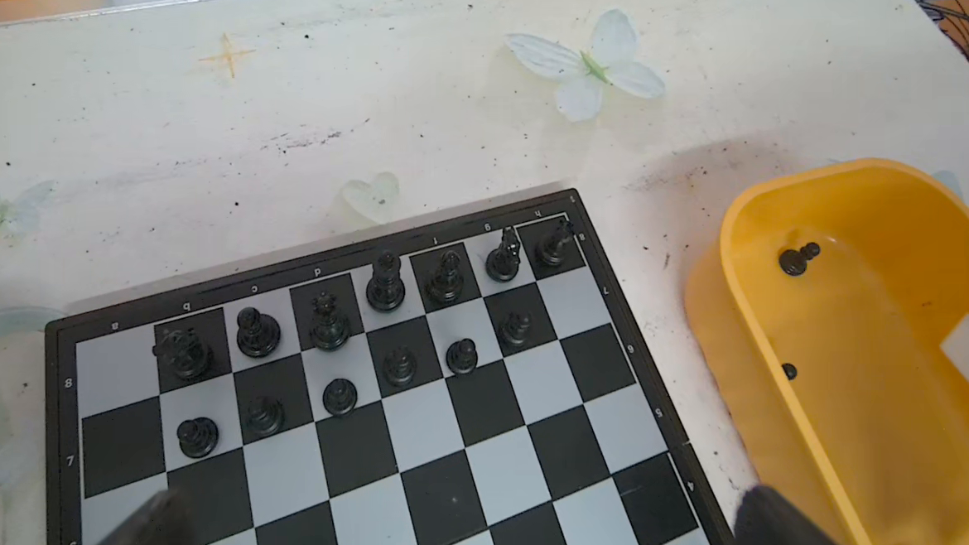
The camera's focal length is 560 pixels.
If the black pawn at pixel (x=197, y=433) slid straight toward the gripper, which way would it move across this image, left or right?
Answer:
right
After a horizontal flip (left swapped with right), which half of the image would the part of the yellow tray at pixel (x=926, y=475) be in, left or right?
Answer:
left
